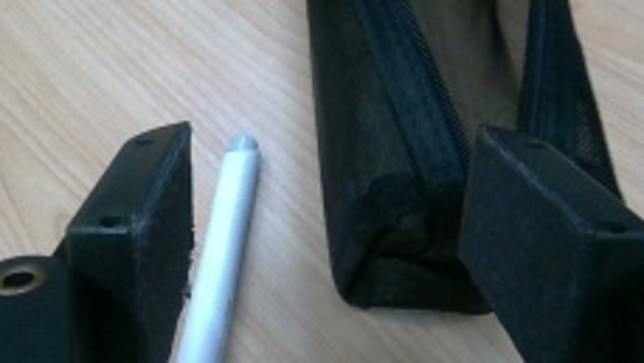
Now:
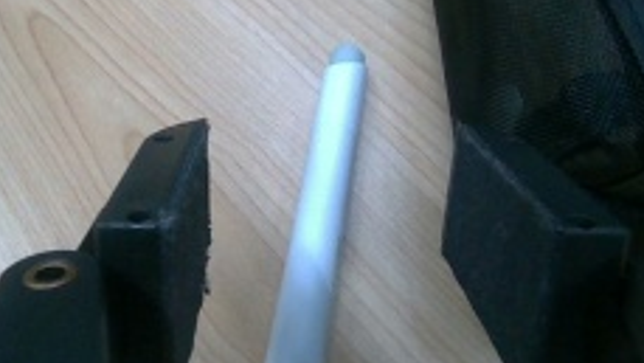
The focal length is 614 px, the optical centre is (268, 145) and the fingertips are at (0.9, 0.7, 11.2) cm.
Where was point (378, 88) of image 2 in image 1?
[271, 168]
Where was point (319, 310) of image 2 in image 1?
[214, 356]
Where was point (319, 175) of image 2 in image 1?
[215, 246]
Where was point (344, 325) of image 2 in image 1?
out of view
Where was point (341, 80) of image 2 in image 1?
[236, 164]
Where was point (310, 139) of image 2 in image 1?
[210, 212]
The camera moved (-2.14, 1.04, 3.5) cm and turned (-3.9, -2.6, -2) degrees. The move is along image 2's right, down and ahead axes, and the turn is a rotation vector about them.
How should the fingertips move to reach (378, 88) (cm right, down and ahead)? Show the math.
Same point in image 1: (271, 168)
Lens distortion: small
Corrected for the turn = (271, 168) rotated by (3.9, 2.6, 2) degrees = (299, 127)
Shift in x = 299 - 378 = -79 px
Pixels from centre = 299 - 268 = 31 px
Depth = (focal length × move right - pixels from centre × move ahead) / shift = (614 × (-2.14) - 31 × 3.5) / (-79) = (-1313.96 - 108.5) / (-79) = -1422.46 / (-79) = 18.0 cm
Right of the camera = (x - centre x) × depth / focal length = (378 - 268) × 18.0 / 614 = 3.2 cm
Down from the camera = (y - centre y) × depth / focal length = (88 - 145) × 18.0 / 614 = -1.7 cm
Offset = (right, down, depth) - fingertips = (3.2, -1.7, 18.0) - (0.9, 0.7, 11.2) = (2.3, -2.4, 6.8) cm
If I closed now, would that point be between the fingertips? no
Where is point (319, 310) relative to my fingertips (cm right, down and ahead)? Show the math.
Same point in image 1: (214, 356)
Lens distortion: small
Corrected for the turn = (214, 356) rotated by (3.9, 2.6, 2) degrees = (236, 308)
Shift in x = 236 - 319 = -83 px
Pixels from centre = 236 - 268 = -32 px
Depth = (focal length × move right - pixels from centre × move ahead) / shift = (614 × (-2.14) - (-32) × 3.5) / (-83) = (-1313.96 - (-112)) / (-83) = -1201.96 / (-83) = 14.5 cm
Right of the camera = (x - centre x) × depth / focal length = (319 - 268) × 14.5 / 614 = 1.2 cm
Down from the camera = (y - centre y) × depth / focal length = (310 - 145) × 14.5 / 614 = 3.9 cm
Offset = (right, down, depth) - fingertips = (1.2, 3.9, 14.5) - (0.9, 0.7, 11.2) = (0.3, 3.2, 3.3) cm
If I closed now, would that point be between the fingertips? no
